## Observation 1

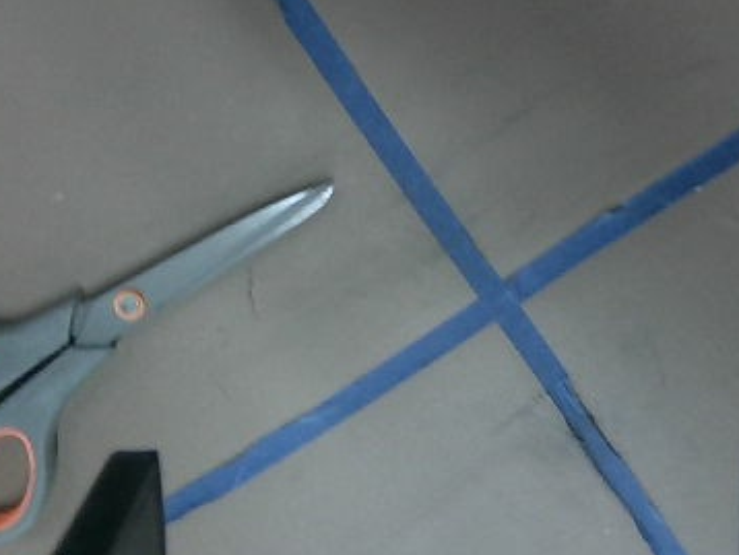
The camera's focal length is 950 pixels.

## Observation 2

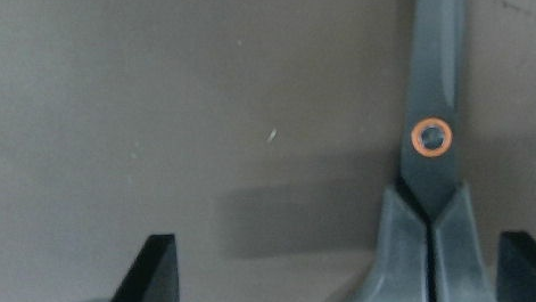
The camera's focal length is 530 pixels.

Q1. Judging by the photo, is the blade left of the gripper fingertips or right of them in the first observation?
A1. Left

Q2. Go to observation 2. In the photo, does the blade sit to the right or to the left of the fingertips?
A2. Right

